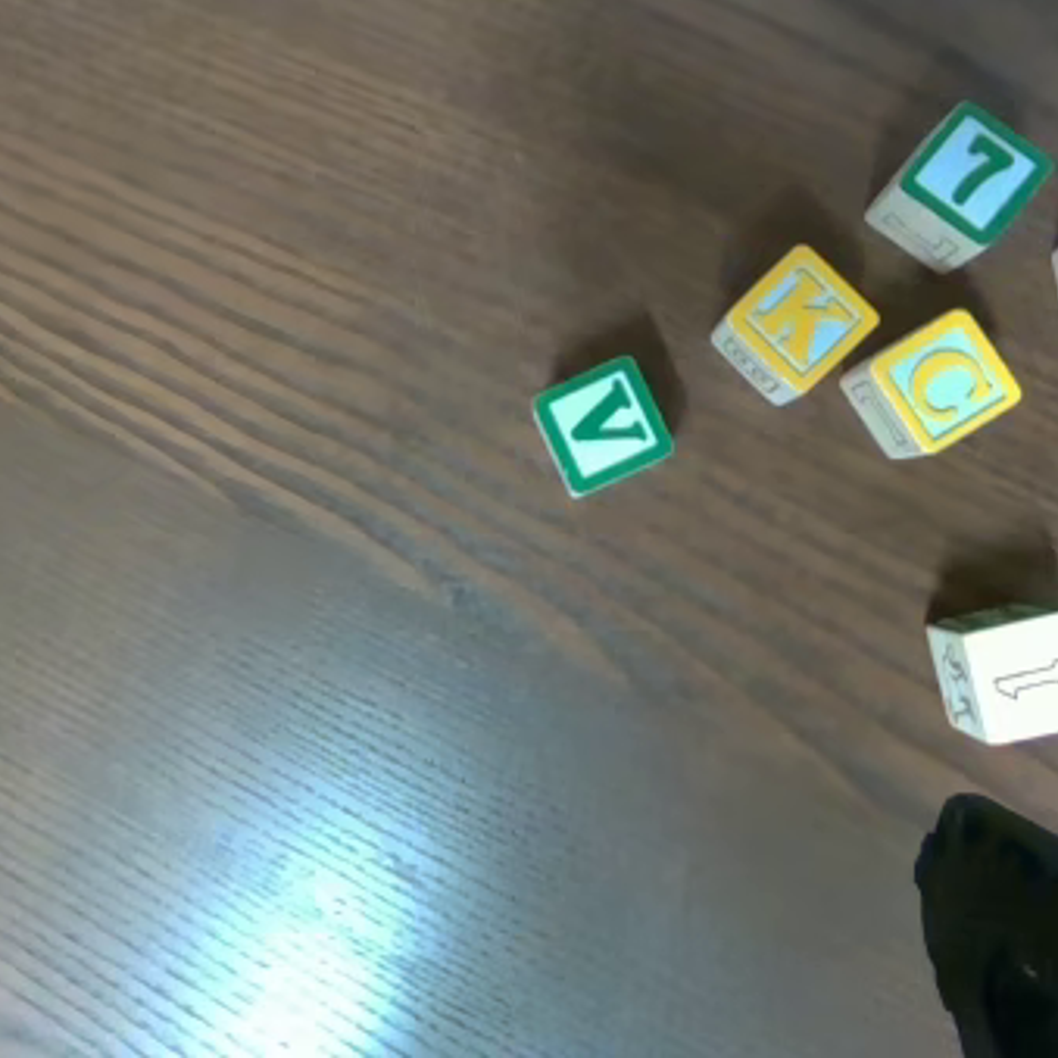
which way does the cream cube seen at [1009, 650] need to move to get to the green-lettered cube seen at [597, 416]? left or right?

left

Quick one: the green-lettered cube seen at [597, 416] wider than 2 in?

Nope.

Is the cream cube seen at [1009, 650] down or up from the green-lettered cube seen at [597, 416] as it appears in the image?

down

